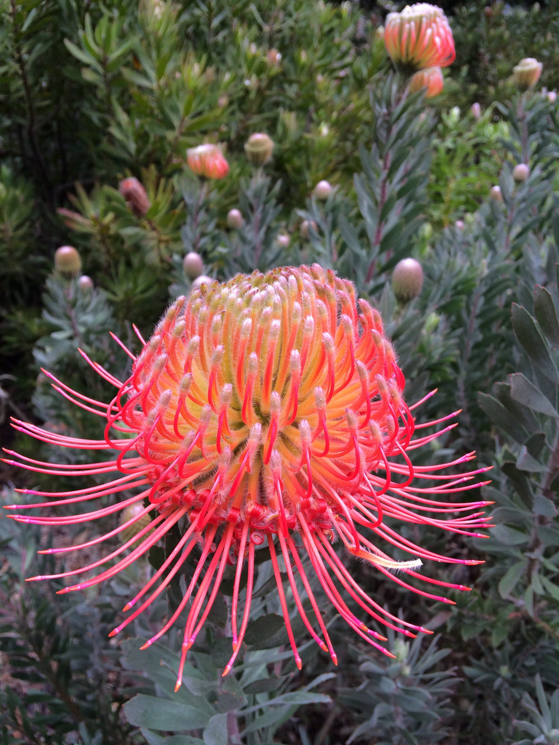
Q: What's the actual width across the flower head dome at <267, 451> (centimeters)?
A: 12
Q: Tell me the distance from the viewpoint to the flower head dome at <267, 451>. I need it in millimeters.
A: 174
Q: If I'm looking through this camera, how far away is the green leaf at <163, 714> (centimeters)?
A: 20
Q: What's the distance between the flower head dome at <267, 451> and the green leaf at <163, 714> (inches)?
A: 3
